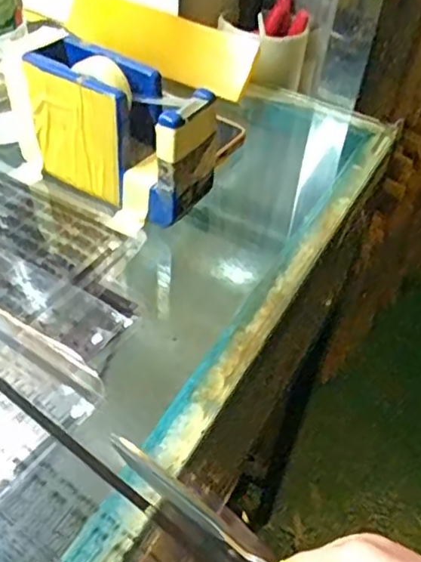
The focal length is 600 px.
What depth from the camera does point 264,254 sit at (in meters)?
0.633

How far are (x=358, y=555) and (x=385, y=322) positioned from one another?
107.4cm

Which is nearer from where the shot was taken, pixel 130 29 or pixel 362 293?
pixel 130 29

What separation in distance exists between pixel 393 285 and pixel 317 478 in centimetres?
42.1

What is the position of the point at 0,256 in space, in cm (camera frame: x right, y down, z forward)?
(-12.6, -1.4, 36.5)

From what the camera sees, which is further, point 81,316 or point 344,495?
point 344,495

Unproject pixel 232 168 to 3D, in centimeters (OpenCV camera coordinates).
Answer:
(2.7, -13.2, 71.8)

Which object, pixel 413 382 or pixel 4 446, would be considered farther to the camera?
pixel 413 382

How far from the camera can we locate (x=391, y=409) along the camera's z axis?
124.2 centimetres

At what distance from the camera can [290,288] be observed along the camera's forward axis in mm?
372

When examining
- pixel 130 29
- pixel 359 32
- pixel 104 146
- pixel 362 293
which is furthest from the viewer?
pixel 362 293

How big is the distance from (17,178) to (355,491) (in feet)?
2.972

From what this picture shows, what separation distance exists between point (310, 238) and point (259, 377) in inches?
24.92

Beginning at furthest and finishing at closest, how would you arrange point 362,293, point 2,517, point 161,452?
1. point 362,293
2. point 161,452
3. point 2,517

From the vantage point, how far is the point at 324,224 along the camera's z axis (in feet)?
1.361

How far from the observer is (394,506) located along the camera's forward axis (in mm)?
1083

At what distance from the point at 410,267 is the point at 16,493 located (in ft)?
3.543

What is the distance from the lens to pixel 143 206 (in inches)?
15.55

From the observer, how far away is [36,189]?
0.417m

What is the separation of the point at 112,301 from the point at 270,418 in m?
0.688

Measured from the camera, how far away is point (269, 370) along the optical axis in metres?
0.997

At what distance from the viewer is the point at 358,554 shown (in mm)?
239

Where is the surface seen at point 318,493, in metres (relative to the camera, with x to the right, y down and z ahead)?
(0.197, 0.389, 1.065)
